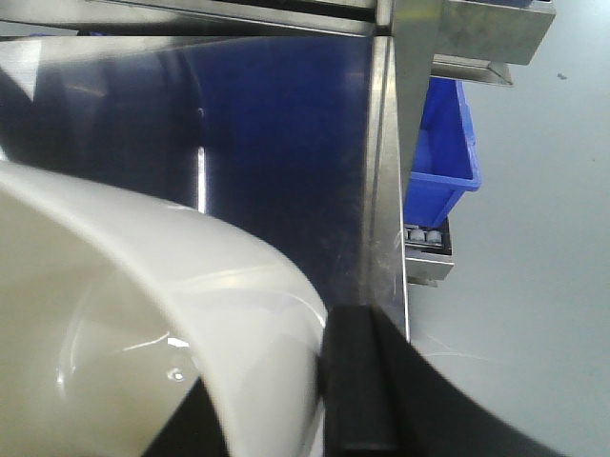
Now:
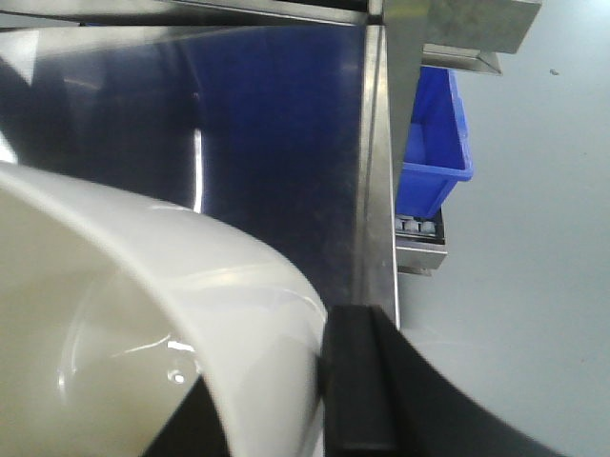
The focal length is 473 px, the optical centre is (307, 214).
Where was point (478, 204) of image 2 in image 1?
[486, 213]
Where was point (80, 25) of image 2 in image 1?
[78, 34]
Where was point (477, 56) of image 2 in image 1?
[488, 67]
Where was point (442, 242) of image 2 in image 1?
[449, 252]
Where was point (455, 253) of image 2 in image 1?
[462, 264]
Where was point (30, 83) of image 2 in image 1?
[27, 93]
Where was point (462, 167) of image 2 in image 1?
[470, 176]
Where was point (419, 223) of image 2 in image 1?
[425, 232]
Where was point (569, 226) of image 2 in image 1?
[578, 237]
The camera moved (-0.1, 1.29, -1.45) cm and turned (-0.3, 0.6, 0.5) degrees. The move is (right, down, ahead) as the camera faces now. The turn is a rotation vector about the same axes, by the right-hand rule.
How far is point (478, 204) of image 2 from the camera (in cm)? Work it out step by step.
Match in image 1: (486, 213)
Lens distortion: small
Corrected for the turn = (486, 213) rotated by (0.3, -0.6, -0.5) degrees = (480, 209)
Parallax in y = 209 - 204 = 5 px, too small to triangulate
Depth ≈ 115.3 cm
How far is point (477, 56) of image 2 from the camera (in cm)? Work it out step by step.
Match in image 1: (488, 67)
Lens distortion: small
Corrected for the turn = (488, 67) rotated by (0.3, -0.6, -0.5) degrees = (481, 63)
Parallax in y = 63 - 56 = 7 px, too small to triangulate
Depth ≈ 59.5 cm
